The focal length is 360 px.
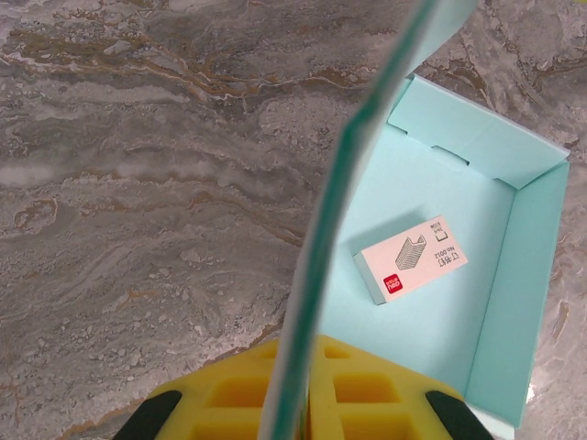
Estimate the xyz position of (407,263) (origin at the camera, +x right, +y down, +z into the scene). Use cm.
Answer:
(5.8, 2.3, 19.1)

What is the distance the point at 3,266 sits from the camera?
18.2 cm

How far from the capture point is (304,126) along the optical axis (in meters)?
0.228

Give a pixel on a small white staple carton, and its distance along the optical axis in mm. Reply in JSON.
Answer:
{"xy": [410, 258], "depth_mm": 192}

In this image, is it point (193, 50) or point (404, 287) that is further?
point (193, 50)

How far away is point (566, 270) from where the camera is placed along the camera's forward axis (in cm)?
22.6

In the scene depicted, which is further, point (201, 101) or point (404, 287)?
point (201, 101)

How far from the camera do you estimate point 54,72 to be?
0.215 m

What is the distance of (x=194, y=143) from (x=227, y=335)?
11.2 centimetres

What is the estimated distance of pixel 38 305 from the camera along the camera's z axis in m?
0.179

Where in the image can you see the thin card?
[341,197]

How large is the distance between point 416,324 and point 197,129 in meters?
0.170

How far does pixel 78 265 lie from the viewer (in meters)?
0.187

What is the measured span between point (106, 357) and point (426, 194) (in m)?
0.199

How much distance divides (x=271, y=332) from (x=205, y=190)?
3.46 inches

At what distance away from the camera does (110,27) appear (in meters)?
0.229

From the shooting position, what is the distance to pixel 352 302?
0.196 m

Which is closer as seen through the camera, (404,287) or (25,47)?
(404,287)

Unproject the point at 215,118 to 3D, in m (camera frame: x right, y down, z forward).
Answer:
(-0.051, -0.063, 0.221)
